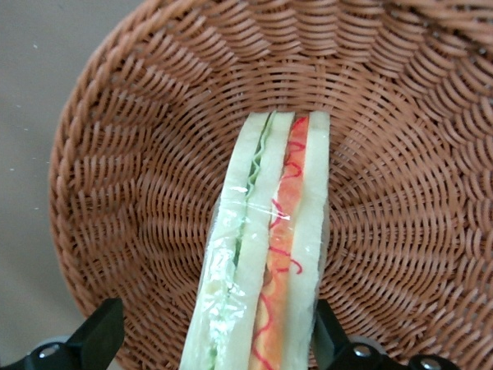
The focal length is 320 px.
Operator: What horizontal-and-vertical displacement aligns the gripper with the basket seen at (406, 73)? Measure in metres. Number only. Use signs: + is right and up.
Robot: +0.101, +0.119
Operator: Determine if the end effector, advanced 0.01 m along its pointing direction, would still be short of the basket. (yes/no)
Robot: Yes.
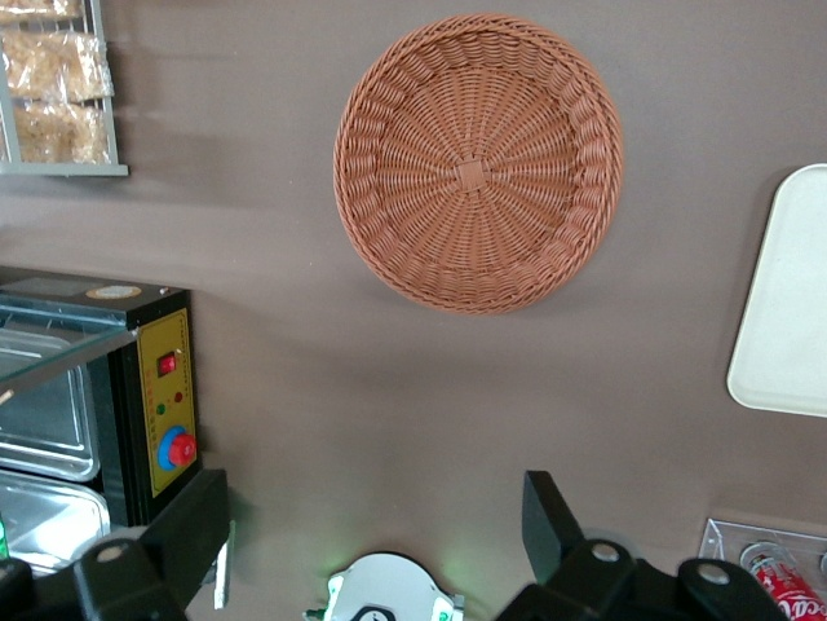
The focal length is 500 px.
Operator: What horizontal-and-vertical displacement aligns the gripper with the basket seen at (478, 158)? Measure in metres. Number only. Positive means right and up.
Robot: +0.081, +0.159
Operator: Determine if the end effector, advanced 0.21 m along its pointing direction, would still be short of the basket. (yes/no)
Robot: Yes.
